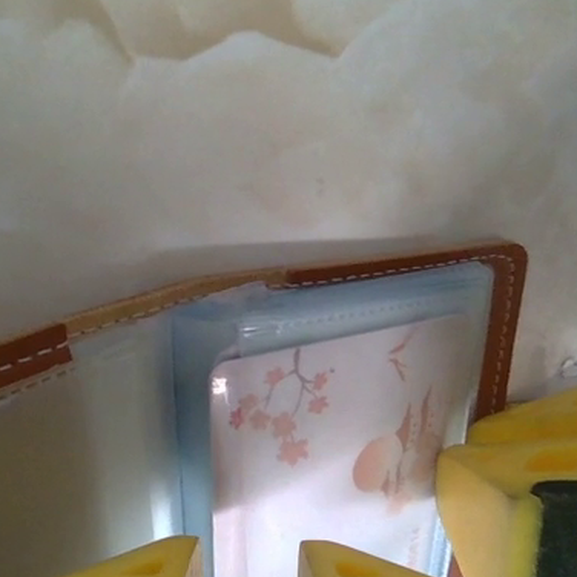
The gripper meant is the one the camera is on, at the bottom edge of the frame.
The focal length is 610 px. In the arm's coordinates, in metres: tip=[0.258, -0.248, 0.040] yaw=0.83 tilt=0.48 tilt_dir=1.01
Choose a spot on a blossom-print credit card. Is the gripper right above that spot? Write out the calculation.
Blossom-print credit card: pixel (333, 435)
Spot straight below the gripper: (220, 524)
Offset right in the picture ≈ 0.023 m
Offset up in the picture ≈ 0.012 m
Picture right, in the arm's axes = (cos(yaw), sin(yaw)) = (cos(0.83), sin(0.83)) = (0.675, 0.738)
Picture up, in the arm's axes = (-sin(yaw), cos(yaw)) = (-0.738, 0.675)
Move = offset right × picture right + offset up × picture up = 0.023 × (0.675, 0.738) + 0.012 × (-0.738, 0.675) = (0.007, 0.025) m
Target = tip + move = (0.258, -0.248) + (0.007, 0.025) = (0.265, -0.223) m
Length of the move = √(0.007² + 0.025²) = 0.026 m
Lined up (within 0.02 m)? 0.026 ≥ 0.02, so no
